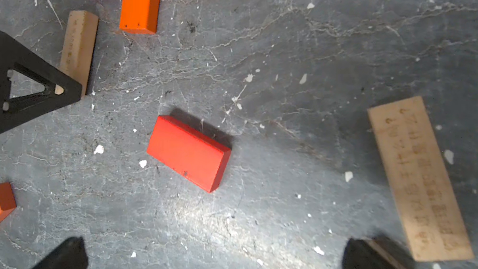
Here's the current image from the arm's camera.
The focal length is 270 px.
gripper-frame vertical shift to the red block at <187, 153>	down by 1.2 inches
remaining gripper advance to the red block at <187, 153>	3.7 inches
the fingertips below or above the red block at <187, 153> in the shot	below
